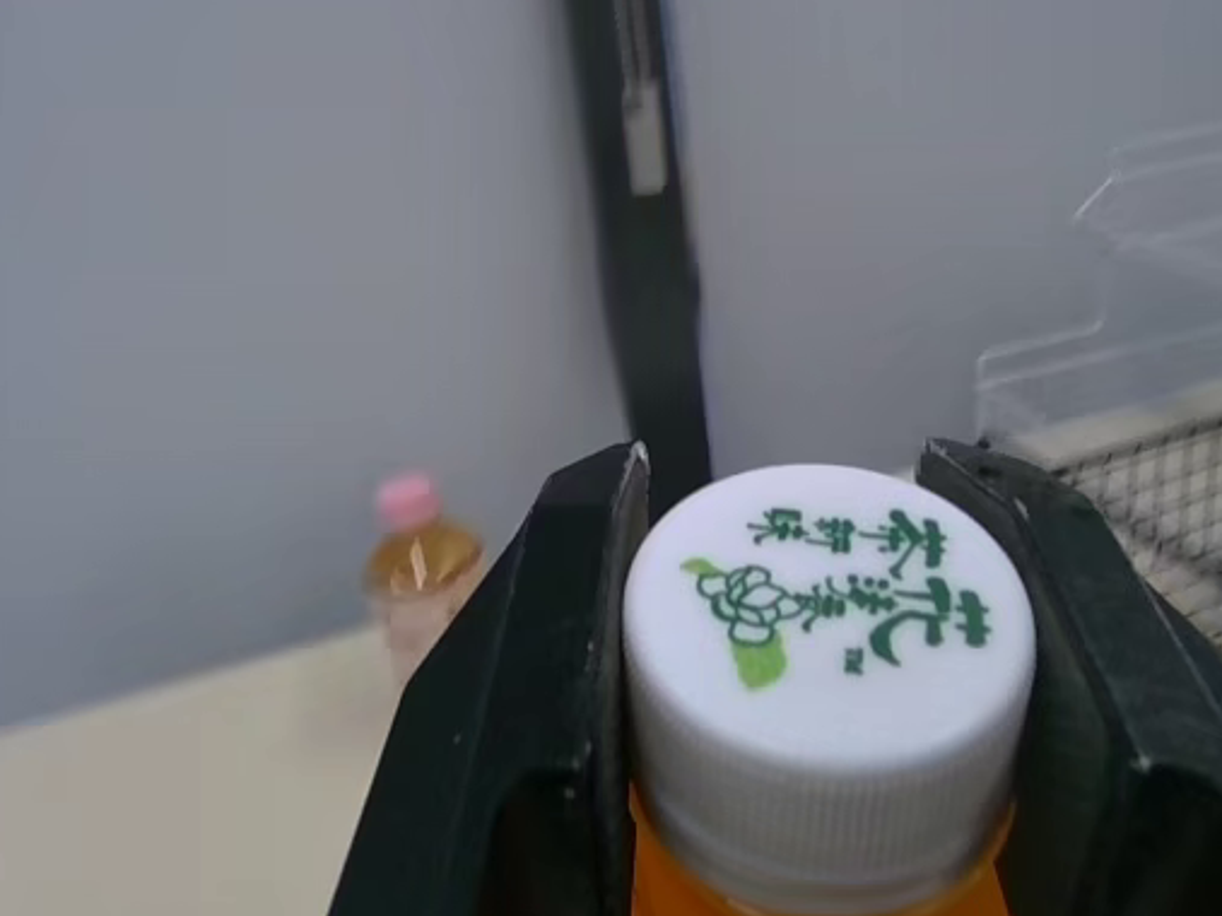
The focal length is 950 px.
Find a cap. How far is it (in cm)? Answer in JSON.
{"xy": [830, 642], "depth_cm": 6.7}
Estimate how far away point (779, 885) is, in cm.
6.6
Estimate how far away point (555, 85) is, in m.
0.618
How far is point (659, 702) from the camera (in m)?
0.066
